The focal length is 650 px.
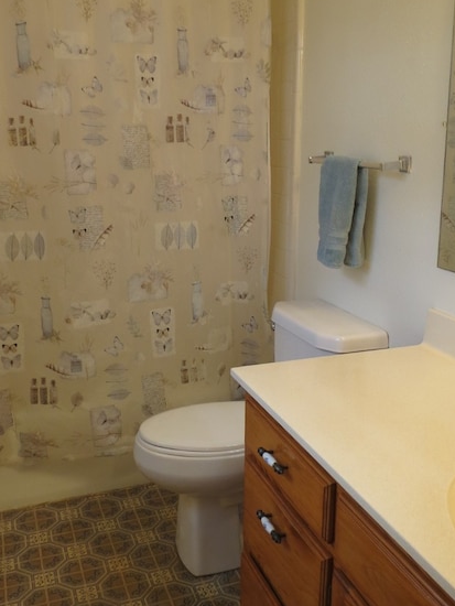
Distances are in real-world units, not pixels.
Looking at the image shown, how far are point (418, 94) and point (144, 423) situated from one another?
1.30 metres

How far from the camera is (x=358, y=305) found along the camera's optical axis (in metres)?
2.08

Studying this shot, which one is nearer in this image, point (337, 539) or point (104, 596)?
point (337, 539)

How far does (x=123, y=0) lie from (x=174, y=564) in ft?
6.17

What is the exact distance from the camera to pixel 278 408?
1.35 meters

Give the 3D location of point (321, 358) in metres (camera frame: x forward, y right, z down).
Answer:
(1.63, 0.23, 0.14)

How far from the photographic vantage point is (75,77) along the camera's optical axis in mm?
2202

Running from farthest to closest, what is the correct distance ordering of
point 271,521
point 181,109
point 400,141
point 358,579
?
point 181,109 > point 400,141 > point 271,521 > point 358,579

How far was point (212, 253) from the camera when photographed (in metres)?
2.47

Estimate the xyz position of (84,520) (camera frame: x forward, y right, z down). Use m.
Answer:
(2.46, -0.52, 0.80)

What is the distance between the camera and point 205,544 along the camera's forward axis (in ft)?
6.91

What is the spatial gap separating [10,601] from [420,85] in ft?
6.28

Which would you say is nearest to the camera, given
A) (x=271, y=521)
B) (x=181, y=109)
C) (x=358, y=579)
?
(x=358, y=579)

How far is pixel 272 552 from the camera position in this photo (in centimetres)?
148

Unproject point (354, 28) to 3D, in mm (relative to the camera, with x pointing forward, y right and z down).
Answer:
(1984, 392, -851)

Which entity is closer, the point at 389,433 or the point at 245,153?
the point at 389,433

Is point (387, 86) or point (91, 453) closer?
point (387, 86)

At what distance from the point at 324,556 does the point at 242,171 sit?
155 cm

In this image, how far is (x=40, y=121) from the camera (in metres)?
2.21

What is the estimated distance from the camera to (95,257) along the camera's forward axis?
2347 mm

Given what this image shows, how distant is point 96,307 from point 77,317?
7cm

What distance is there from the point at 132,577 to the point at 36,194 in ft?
4.25

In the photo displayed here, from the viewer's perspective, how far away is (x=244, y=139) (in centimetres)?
241
